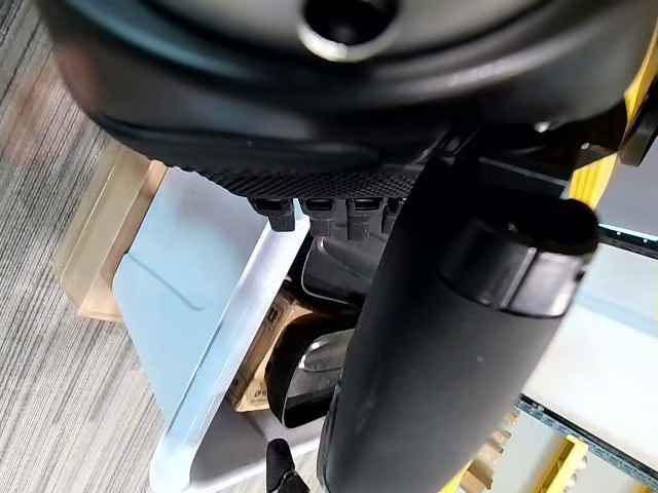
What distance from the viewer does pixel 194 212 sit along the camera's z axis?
14.65 inches

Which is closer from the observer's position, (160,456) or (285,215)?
(285,215)

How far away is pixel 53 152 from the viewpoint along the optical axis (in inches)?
18.05

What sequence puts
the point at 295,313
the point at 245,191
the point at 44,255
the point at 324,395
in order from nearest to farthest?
the point at 245,191 < the point at 295,313 < the point at 324,395 < the point at 44,255

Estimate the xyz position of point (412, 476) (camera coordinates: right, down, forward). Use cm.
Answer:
(1.8, 5.7, 8.3)

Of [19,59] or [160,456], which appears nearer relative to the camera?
[160,456]

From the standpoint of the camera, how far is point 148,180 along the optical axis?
0.45 metres

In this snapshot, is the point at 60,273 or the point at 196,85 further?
the point at 60,273

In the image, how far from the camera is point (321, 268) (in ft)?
1.24

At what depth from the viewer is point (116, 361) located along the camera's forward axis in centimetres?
66.2

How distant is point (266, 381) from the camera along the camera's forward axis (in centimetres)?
36.6

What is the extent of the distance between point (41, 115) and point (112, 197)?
13.6 cm

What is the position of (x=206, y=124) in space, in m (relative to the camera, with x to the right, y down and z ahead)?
(-0.023, -0.022, 0.051)

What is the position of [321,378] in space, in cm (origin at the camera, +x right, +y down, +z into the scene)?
(-2.9, 15.7, 40.9)

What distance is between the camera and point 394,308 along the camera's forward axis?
0.07 m

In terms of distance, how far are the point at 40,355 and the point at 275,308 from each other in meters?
0.52

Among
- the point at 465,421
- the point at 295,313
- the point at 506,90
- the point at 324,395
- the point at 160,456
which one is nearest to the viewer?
the point at 506,90

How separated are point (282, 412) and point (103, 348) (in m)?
0.49

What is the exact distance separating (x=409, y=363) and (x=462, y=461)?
0.114 feet

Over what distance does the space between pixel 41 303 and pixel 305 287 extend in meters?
0.50

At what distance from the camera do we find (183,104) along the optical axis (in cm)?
4.9

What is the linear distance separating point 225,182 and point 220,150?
3.8 centimetres

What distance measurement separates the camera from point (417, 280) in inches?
2.48
